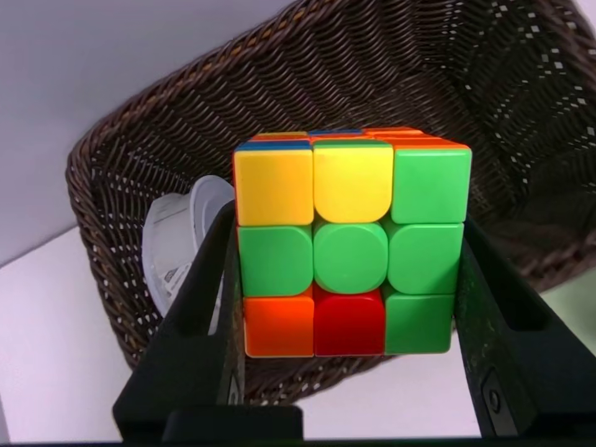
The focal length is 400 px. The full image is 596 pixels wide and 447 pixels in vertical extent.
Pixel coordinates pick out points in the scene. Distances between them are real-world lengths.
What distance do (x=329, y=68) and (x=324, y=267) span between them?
0.653 ft

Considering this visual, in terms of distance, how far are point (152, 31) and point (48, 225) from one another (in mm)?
235

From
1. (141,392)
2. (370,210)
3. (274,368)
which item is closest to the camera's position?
(141,392)

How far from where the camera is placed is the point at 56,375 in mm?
369

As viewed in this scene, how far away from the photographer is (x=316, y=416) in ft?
0.99

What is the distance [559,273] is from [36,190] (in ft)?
1.16

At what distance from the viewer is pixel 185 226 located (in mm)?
225

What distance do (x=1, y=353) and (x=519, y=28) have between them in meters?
0.50

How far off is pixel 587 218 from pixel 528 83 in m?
0.09

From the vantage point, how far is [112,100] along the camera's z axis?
0.825 ft

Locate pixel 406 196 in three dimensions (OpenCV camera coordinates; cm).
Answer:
(2.8, -0.7, 10.2)

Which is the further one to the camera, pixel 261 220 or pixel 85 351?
pixel 85 351

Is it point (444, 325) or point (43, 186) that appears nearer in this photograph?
point (444, 325)

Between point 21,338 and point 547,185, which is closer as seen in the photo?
point 547,185

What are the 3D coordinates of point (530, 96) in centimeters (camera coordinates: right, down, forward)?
(13.7, -7.5, 22.9)

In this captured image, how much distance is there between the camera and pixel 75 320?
1.222 ft

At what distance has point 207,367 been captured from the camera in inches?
2.91

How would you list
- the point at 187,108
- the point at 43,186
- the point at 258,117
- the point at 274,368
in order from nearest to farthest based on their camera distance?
the point at 274,368, the point at 187,108, the point at 258,117, the point at 43,186

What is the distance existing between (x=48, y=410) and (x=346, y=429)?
273 mm

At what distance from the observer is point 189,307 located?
0.291 ft

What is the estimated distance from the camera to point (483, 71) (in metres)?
0.26

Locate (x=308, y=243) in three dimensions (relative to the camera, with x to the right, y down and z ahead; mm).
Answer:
(3, 5, 106)

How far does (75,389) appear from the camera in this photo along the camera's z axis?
0.36 m
